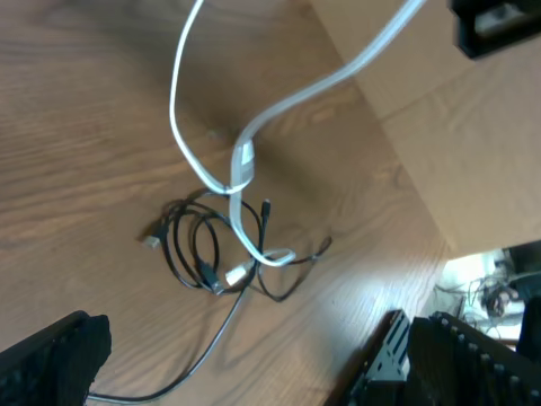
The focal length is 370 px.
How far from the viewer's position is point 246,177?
1.864 ft

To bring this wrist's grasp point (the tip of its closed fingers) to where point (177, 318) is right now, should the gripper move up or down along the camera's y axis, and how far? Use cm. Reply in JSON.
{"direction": "down", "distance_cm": 9.9}

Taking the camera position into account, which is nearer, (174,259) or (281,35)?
(174,259)

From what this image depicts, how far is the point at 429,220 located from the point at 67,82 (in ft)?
2.80

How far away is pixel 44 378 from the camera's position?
0.07 meters

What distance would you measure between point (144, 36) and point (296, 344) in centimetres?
49.9

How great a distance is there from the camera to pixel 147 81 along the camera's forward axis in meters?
0.51

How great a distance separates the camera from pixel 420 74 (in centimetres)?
84.4

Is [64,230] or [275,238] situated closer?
[64,230]

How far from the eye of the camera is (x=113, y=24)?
50.1 centimetres

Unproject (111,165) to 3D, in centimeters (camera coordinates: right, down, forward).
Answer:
(-18.9, -4.5, 42.9)

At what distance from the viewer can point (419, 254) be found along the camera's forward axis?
2.784 ft

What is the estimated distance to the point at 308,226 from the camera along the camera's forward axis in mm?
626

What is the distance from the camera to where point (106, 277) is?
38.3 centimetres

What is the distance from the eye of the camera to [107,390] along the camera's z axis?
348 millimetres

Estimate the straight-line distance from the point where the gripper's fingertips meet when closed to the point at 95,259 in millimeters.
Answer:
341

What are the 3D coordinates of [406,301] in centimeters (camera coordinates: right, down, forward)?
(27.4, 20.0, 74.5)

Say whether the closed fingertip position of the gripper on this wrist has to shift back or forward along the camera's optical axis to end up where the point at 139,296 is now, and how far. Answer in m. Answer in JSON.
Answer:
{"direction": "forward", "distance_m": 0.305}

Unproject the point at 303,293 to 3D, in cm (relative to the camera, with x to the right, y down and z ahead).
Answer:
(5.1, 14.0, 56.5)

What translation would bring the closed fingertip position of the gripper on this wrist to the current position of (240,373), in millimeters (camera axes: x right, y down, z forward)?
(-34, 177, 353)

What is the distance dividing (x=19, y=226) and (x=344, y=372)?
1.576ft

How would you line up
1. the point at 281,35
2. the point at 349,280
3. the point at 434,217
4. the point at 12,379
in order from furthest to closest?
the point at 434,217 > the point at 281,35 > the point at 349,280 > the point at 12,379

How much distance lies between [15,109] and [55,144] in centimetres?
5.2

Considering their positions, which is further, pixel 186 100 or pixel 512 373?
pixel 186 100

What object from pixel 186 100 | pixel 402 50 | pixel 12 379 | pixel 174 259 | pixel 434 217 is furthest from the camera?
pixel 434 217

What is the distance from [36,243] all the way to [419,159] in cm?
84.2

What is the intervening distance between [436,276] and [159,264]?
0.69m
